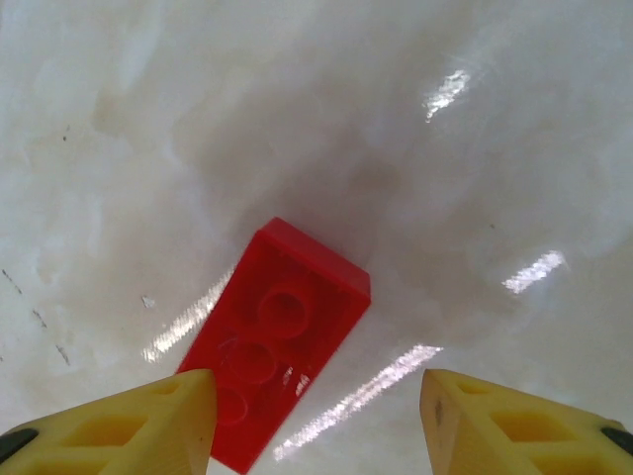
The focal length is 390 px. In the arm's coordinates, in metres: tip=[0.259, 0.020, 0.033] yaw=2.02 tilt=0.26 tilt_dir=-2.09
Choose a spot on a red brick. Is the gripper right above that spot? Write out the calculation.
Red brick: at (282, 337)
Spot straight below the gripper: (323, 372)
Gap right in the image ≈ -0.010 m
Gap up in the image ≈ 0.011 m
Image right, in the arm's axes = (cos(yaw), sin(yaw)) = (cos(2.02), sin(2.02)) = (-0.434, 0.901)
Image up, in the arm's axes = (-sin(yaw), cos(yaw)) = (-0.901, -0.434)
Move = gap right × image right + gap up × image up = -0.010 × (-0.434, 0.901) + 0.011 × (-0.901, -0.434) = (-0.006, -0.014) m
New position = tip + move = (0.259, 0.020) + (-0.006, -0.014) = (0.253, 0.006) m
Distance to move = √((-0.006)² + (-0.014)²) = 0.015 m
Lined up (within 0.02 m)? 0.015 < 0.02, so yes
